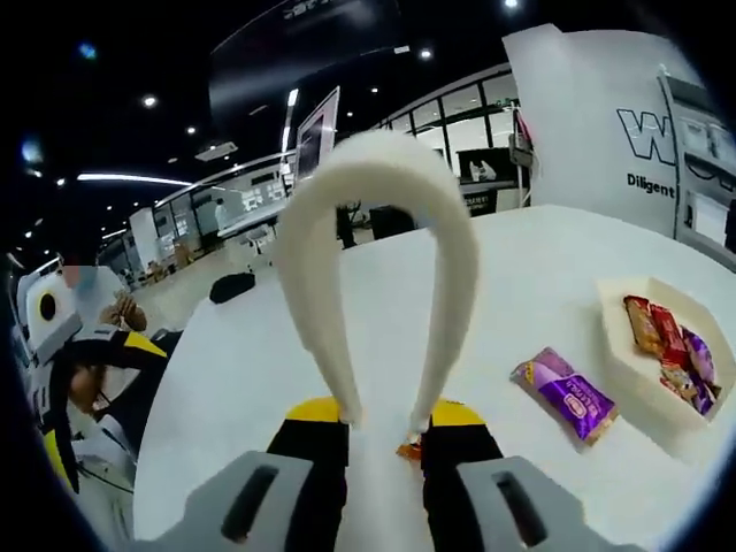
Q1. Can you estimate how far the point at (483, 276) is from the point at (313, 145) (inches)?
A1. about 19.6 in

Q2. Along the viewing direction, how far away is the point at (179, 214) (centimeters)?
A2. about 392.0 cm

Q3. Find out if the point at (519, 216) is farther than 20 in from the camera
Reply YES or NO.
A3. YES

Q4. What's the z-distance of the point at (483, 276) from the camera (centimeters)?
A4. about 30.6 cm

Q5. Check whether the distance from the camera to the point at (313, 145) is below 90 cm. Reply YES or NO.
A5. YES

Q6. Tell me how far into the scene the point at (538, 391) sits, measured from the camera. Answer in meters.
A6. about 0.122 m

